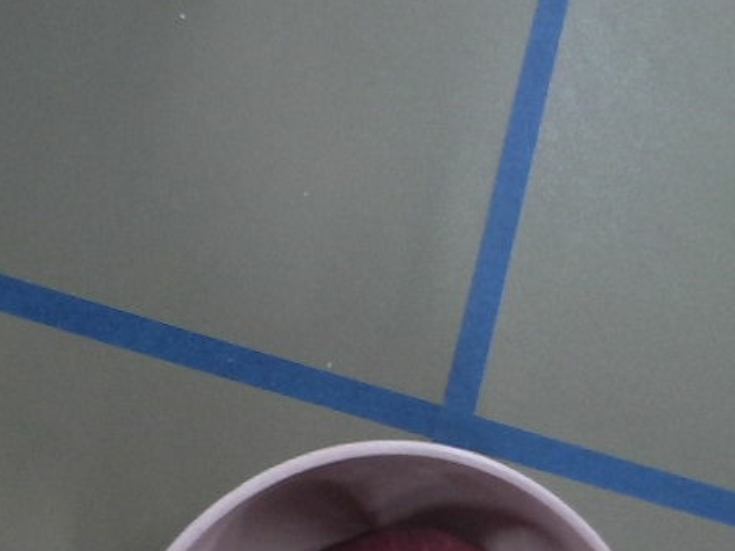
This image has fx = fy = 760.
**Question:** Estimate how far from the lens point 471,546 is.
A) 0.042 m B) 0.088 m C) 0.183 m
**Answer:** C

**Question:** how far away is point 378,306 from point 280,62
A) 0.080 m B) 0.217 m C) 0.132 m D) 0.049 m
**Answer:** A

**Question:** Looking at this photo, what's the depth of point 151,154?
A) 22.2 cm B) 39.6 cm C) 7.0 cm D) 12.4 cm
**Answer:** A

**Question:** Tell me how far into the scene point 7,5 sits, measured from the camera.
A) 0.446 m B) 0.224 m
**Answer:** B

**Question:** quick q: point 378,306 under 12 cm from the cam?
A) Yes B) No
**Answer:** B

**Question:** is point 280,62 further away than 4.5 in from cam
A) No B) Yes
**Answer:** B

